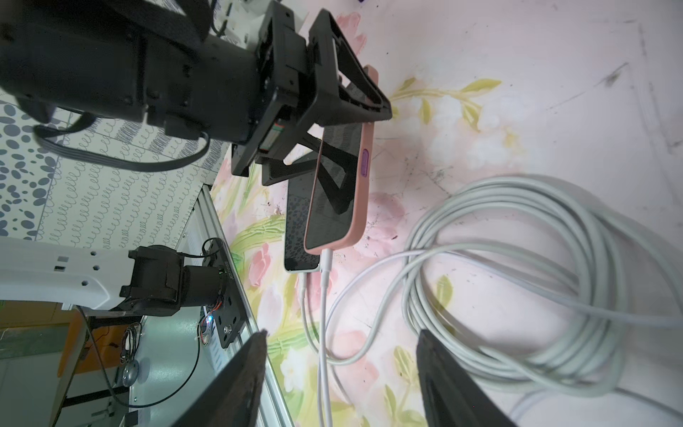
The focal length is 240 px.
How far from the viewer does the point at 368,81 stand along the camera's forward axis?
0.18 m

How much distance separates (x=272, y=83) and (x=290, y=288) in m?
0.25

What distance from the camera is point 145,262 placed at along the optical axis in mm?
339

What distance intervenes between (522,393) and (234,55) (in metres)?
0.25

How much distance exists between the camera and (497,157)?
7.21 inches

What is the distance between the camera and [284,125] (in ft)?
0.48

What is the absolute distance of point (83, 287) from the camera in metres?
0.29

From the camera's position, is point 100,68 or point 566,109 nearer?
point 100,68

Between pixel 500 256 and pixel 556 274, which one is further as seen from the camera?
pixel 500 256

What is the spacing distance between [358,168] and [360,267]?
11.6cm

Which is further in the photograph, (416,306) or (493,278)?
(416,306)

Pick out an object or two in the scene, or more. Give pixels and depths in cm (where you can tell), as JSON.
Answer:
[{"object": "white charging cable", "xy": [325, 295]}, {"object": "phone", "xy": [328, 221], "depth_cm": 18.0}]

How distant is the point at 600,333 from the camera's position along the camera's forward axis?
126mm

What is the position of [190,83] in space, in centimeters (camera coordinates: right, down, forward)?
(-7.8, -6.2, 12.6)

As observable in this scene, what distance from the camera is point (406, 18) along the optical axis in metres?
0.28

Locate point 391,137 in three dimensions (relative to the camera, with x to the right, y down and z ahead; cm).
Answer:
(5.7, -7.1, 25.5)

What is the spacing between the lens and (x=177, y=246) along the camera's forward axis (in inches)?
26.67

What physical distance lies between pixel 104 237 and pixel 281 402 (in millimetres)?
603
